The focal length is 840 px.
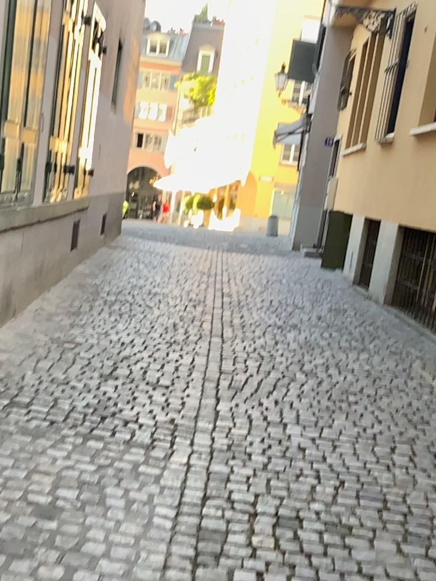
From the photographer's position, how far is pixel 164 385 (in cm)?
491

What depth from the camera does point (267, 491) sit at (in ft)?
11.4

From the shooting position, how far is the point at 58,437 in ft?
12.5

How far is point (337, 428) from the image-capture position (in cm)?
449
